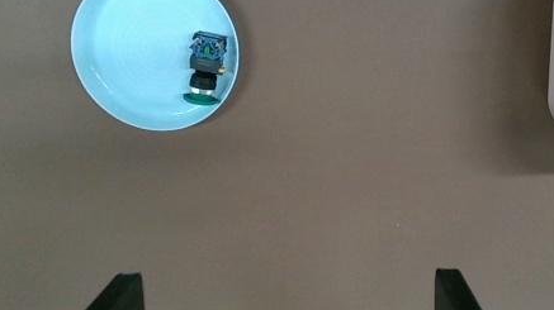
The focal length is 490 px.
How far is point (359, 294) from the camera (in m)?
0.648
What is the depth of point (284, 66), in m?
0.567
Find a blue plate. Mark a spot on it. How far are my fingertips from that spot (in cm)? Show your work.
Where the fingertips would meet: at (292, 279), depth ≈ 16.4 cm
Blue plate: at (137, 19), depth ≈ 54.8 cm
Ahead = object depth - fingertip depth = 54.8 - 16.4 = 38.4 cm
Right of the fingertips ≈ -19.8 cm
Down from the fingertips ≈ -14.6 cm
Total distance = √(ahead² + right² + down²) = √(38.4² + (-19.8)² + (-14.6)²) = 45.6 cm
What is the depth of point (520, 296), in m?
0.652
